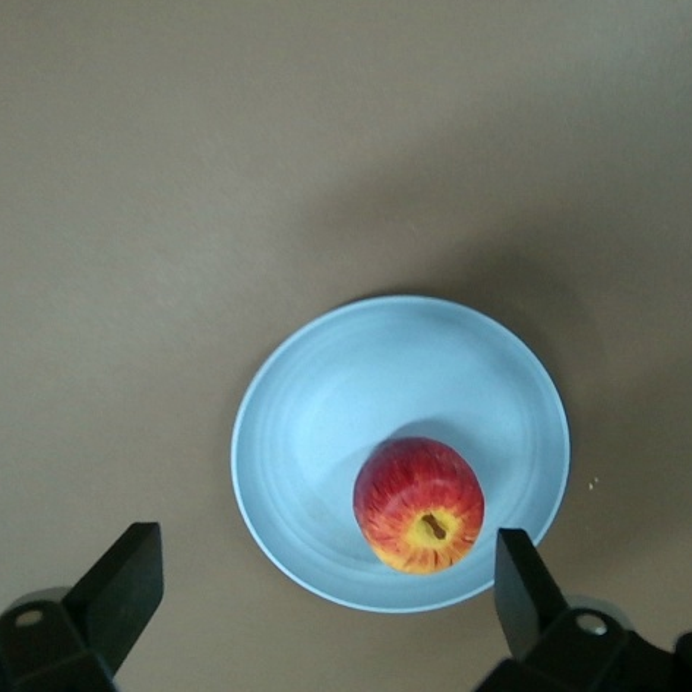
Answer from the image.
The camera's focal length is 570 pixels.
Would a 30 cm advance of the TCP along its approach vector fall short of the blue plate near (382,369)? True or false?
false

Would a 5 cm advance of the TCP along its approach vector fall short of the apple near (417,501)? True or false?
true

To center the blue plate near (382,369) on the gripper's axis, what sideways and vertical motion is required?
Move 2.0 cm to the right and 3.3 cm up.

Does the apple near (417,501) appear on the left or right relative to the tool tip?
right

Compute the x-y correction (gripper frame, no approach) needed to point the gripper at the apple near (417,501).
The alignment correction needed for the apple near (417,501) in gripper coordinates is 3.7 cm to the right and 3.0 cm down.

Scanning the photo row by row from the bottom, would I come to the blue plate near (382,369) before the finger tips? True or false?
False.

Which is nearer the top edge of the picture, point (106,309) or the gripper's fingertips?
Point (106,309) is closer to the top edge than the gripper's fingertips.

